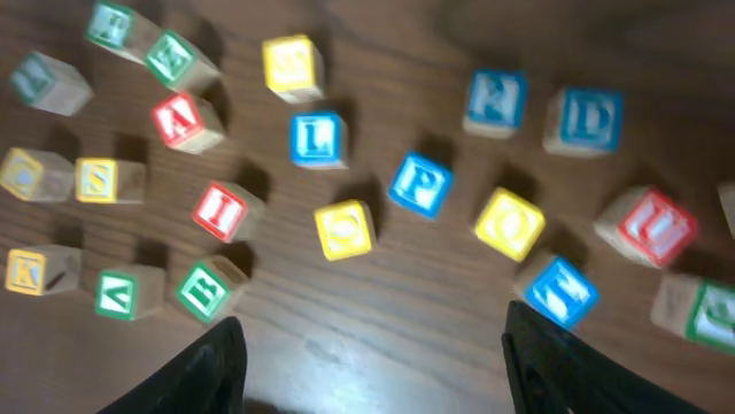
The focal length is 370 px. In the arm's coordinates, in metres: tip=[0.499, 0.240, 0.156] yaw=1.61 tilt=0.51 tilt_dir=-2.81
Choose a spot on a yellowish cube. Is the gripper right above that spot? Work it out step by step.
Yellowish cube: pixel (511, 222)
Where the gripper would land: (402, 270)
Gap right in the image ≈ 0.063 m
Gap up in the image ≈ 0.032 m
Image right, in the arm's axes = (cos(yaw), sin(yaw)) = (cos(1.61), sin(1.61)) = (-0.039, 0.999)
Image up, in the arm's axes = (-sin(yaw), cos(yaw)) = (-0.999, -0.039)
Move = gap right × image right + gap up × image up = 0.063 × (-0.039, 0.999) + 0.032 × (-0.999, -0.039) = (-0.034, 0.062) m
Target = tip + move = (0.499, 0.240) + (-0.034, 0.062) = (0.465, 0.302) m
Distance to move = √((-0.034)² + 0.062²) = 0.071 m
Lined up (within 0.02 m)? 0.071 ≥ 0.02, so no
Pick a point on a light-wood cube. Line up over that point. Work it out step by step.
Light-wood cube: pixel (37, 173)
Where the gripper would land: (402, 270)
Gap right in the image ≈ -0.261 m
Gap up in the image ≈ 0.066 m
Image right, in the arm's axes = (cos(yaw), sin(yaw)) = (cos(1.61), sin(1.61)) = (-0.039, 0.999)
Image up, in the arm's axes = (-sin(yaw), cos(yaw)) = (-0.999, -0.039)
Move = gap right × image right + gap up × image up = -0.261 × (-0.039, 0.999) + 0.066 × (-0.999, -0.039) = (-0.056, -0.263) m
Target = tip + move = (0.499, 0.240) + (-0.056, -0.263) = (0.443, -0.023) m
Distance to move = √((-0.056)² + (-0.263)²) = 0.269 m
Already lined up (within 0.02 m)? 0.269 ≥ 0.02, so no
